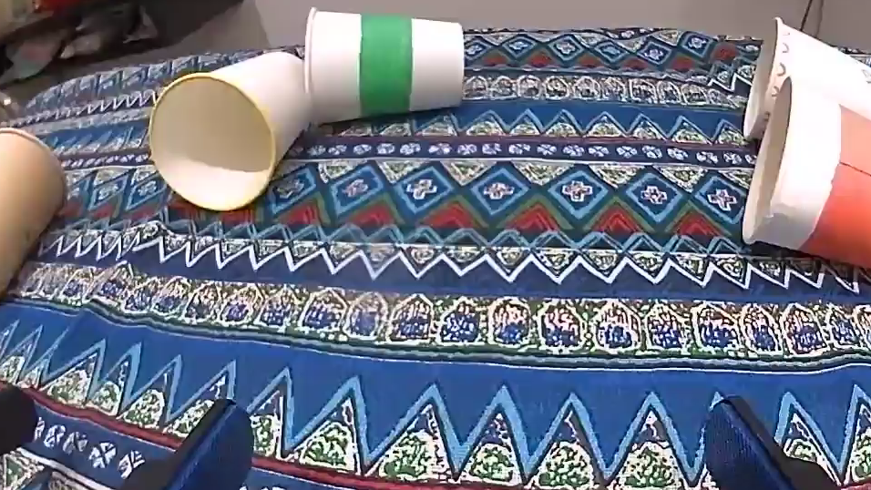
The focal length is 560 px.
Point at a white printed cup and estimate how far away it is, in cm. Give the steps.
Position in the image: (369, 66)
Edge pixels: (305, 65), (463, 65)
Apparent span = 463 - 305 = 158 px
Real span ≈ 9.0 cm
Distance from the camera = focal length * real span / apparent span = 560 * 9.0 / 158 = 31.9 cm
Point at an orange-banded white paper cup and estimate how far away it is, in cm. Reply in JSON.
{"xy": [845, 189], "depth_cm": 17.2}
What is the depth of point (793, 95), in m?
0.18
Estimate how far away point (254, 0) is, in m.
1.10
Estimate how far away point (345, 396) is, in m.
0.18
